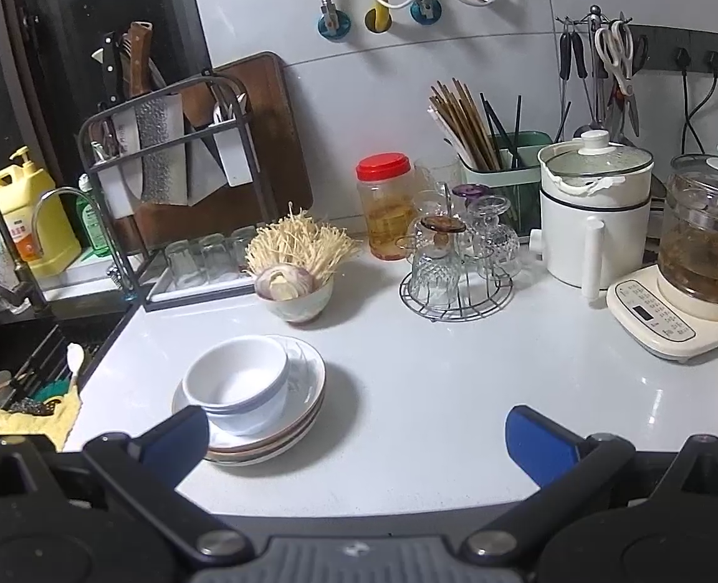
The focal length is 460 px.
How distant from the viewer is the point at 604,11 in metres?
0.629

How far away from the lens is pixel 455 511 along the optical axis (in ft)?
1.244

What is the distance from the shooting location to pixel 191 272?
833mm

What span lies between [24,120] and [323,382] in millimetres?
1052

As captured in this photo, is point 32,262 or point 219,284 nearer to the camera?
point 219,284

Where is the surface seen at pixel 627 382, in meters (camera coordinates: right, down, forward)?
(0.308, 0.104, 0.457)

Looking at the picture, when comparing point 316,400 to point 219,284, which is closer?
point 316,400

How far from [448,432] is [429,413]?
0.036m

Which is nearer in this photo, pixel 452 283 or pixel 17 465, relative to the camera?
pixel 17 465

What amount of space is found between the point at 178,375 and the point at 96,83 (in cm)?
77.0

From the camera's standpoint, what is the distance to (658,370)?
459 millimetres

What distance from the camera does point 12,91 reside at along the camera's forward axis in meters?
0.841

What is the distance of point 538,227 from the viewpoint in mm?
750

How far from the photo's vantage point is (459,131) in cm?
67.9

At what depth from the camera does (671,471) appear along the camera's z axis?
0.065 m

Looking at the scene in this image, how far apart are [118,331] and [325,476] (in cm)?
54.3

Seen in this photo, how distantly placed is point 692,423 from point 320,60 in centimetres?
77.0

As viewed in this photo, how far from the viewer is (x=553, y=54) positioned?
688mm

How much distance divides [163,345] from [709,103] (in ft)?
3.740

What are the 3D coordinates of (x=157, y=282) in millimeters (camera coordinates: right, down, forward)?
(-401, -19, 856)

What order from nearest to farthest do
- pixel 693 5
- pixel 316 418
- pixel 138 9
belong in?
pixel 316 418 < pixel 693 5 < pixel 138 9

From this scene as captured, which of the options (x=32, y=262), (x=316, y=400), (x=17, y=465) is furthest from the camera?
(x=32, y=262)

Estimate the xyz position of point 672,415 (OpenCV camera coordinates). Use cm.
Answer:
(33.9, 13.3, 40.1)
